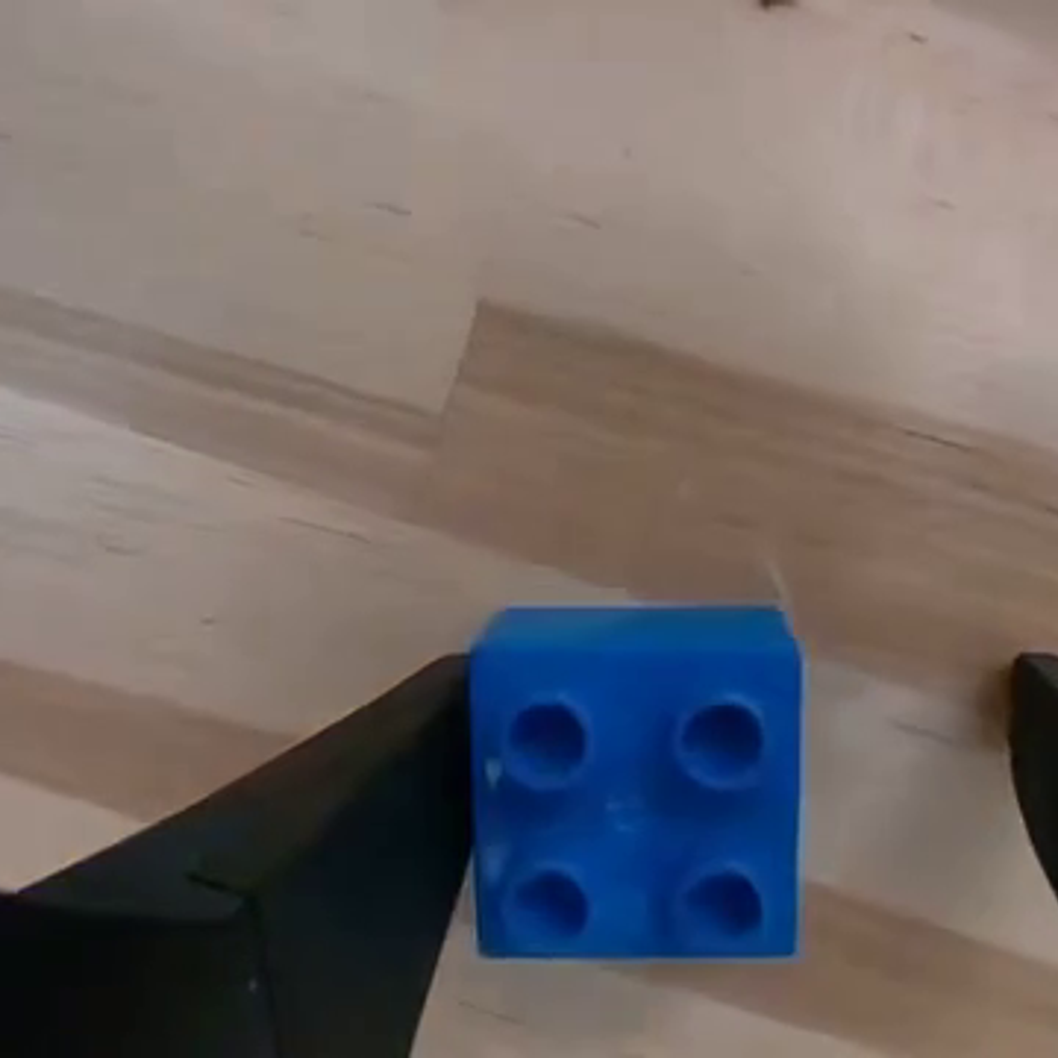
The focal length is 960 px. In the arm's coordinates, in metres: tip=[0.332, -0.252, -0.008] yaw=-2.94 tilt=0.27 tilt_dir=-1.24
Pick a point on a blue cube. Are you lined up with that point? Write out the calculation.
Blue cube: at (636, 700)
Spot straight below the gripper: (756, 695)
Gap right in the picture ~ -0.012 m
Gap up in the picture ~ 0.006 m
Picture right, in the arm's axes = (cos(yaw), sin(yaw)) = (cos(-2.94), sin(-2.94)) = (-0.980, -0.200)
Picture up, in the arm's axes = (-sin(yaw), cos(yaw)) = (0.200, -0.980)
Move = gap right * picture right + gap up * picture up = -0.012 * (-0.980, -0.200) + 0.006 * (0.200, -0.980) = (0.013, -0.003) m
Target = tip + move = (0.332, -0.252) + (0.013, -0.003) = (0.345, -0.255) m
Length of the move = sqrt(0.013**2 + (-0.003)**2) = 0.013 m
Lined up (within 0.02 m)? 0.013 < 0.02, so yes
